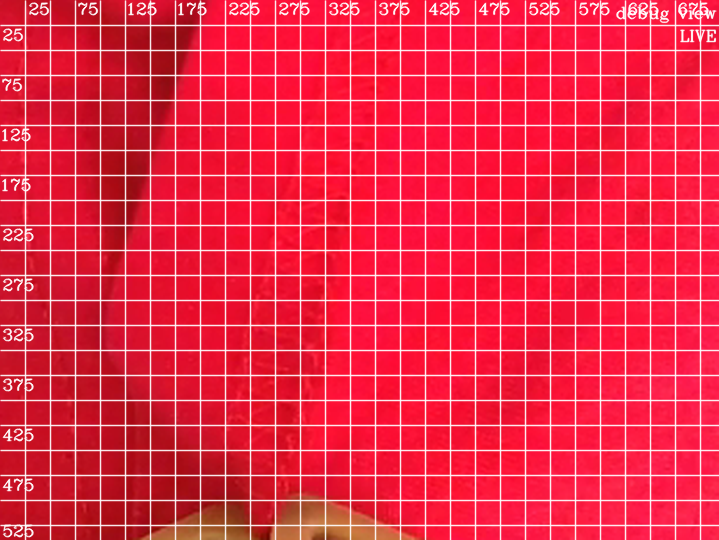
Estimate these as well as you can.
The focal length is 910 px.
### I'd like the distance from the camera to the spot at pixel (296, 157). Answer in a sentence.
It's about 8.6 centimetres away.

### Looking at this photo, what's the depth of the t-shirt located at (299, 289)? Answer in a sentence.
I'd estimate 8.7 centimetres.

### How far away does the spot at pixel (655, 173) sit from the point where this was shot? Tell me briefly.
Looks like 10.8 centimetres.

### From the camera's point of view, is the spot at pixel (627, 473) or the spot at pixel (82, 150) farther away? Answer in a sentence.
The spot at pixel (627, 473) is further away.

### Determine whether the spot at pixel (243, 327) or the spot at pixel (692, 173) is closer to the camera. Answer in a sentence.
The spot at pixel (243, 327) is closer to the camera.

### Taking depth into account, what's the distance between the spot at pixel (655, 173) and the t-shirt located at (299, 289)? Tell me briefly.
Somewhere around 4.6 centimetres.

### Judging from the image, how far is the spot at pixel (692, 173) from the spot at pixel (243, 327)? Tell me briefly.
Estimated: 5.7 centimetres.

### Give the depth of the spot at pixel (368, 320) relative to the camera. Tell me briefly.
Somewhere near 10.0 centimetres.

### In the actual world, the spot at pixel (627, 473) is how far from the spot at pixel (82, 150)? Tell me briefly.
Looks like 7.4 centimetres.

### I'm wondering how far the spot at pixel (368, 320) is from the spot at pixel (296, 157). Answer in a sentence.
It comes to 2.2 centimetres.

